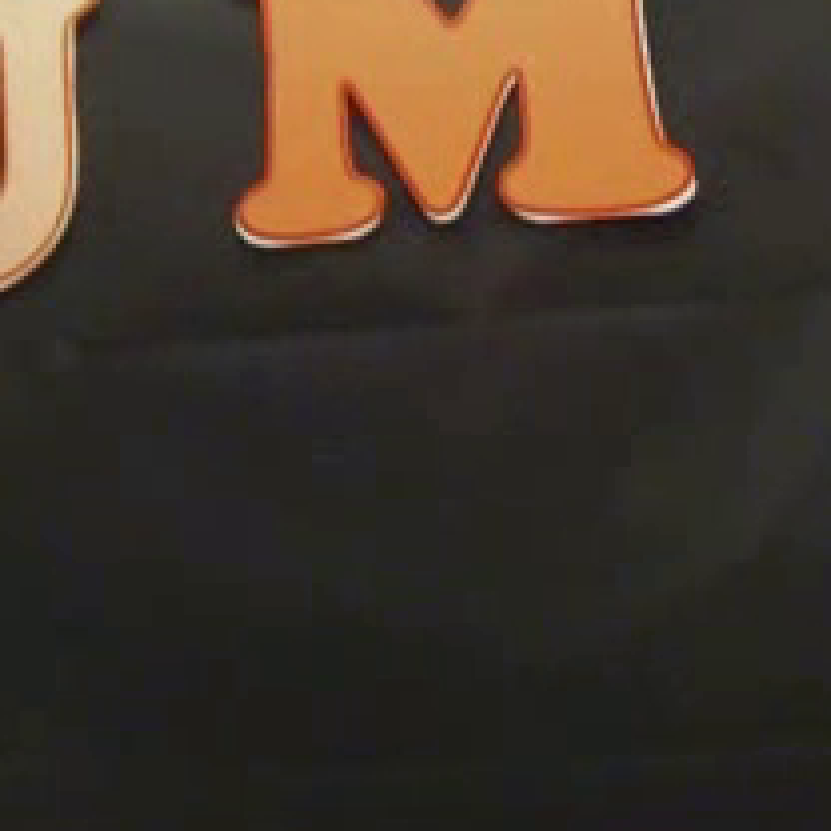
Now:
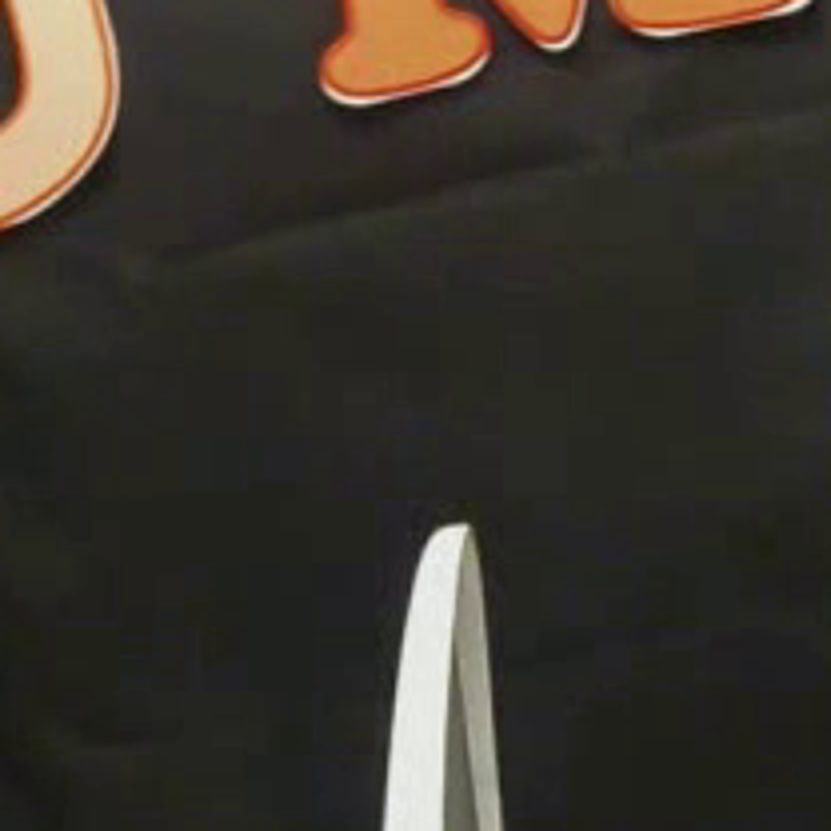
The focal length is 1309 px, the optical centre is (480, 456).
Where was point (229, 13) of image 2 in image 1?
[179, 146]
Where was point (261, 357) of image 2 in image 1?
[148, 446]
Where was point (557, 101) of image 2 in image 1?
[437, 266]
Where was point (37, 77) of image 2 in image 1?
[14, 176]
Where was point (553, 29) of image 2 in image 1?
[442, 203]
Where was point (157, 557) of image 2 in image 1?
[35, 601]
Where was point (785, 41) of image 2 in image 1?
[658, 237]
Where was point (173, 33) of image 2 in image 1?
[131, 156]
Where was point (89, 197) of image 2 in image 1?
[37, 286]
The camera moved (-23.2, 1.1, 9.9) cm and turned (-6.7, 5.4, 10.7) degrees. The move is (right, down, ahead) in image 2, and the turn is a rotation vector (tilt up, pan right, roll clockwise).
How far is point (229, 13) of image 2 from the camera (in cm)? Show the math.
Same point in image 1: (179, 146)
Lens distortion: too large to triangulate
Estimated depth ≈ 90.7 cm
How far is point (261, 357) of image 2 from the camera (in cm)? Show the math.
Same point in image 1: (148, 446)
Lens distortion: too large to triangulate
Estimated depth ≈ 96.3 cm
